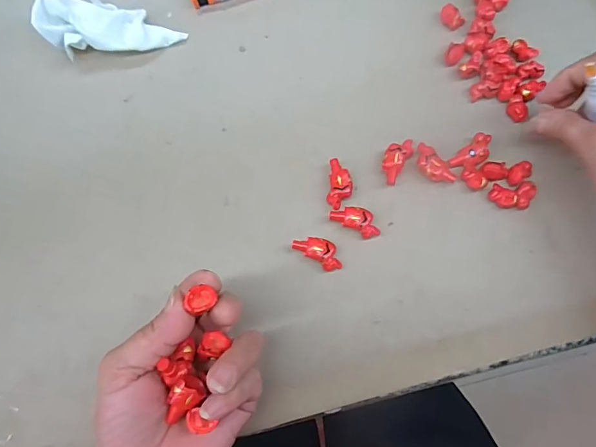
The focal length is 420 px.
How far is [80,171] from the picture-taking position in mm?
326

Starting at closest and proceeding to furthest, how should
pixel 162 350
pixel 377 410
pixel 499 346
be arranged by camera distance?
pixel 162 350 → pixel 499 346 → pixel 377 410

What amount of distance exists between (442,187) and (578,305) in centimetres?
13.7

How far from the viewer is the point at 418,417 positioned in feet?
1.431

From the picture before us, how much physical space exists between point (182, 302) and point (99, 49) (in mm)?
250

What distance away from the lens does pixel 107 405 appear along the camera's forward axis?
0.227 m

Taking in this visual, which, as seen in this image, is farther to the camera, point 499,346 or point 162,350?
point 499,346

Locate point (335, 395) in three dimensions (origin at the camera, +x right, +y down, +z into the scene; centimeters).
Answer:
(2.8, 12.6, 30.1)

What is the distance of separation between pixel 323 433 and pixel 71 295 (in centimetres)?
27.9

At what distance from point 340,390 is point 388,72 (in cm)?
25.6

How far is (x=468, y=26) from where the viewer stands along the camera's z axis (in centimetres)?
35.3

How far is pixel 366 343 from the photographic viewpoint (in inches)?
11.91

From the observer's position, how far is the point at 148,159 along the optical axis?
1.106 ft

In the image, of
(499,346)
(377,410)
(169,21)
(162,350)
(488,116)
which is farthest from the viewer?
(377,410)

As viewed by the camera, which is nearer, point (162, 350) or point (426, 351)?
point (162, 350)

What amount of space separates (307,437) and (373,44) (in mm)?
384

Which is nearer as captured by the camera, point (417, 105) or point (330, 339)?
point (330, 339)

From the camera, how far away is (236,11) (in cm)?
38.2

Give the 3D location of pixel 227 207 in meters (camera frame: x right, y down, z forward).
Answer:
(-0.052, -0.011, 0.330)

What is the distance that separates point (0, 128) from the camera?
34.4 cm

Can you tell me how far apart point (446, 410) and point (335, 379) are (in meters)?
0.209

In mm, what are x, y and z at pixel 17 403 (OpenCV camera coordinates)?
(-195, 127, 310)

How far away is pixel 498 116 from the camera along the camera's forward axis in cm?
33.2
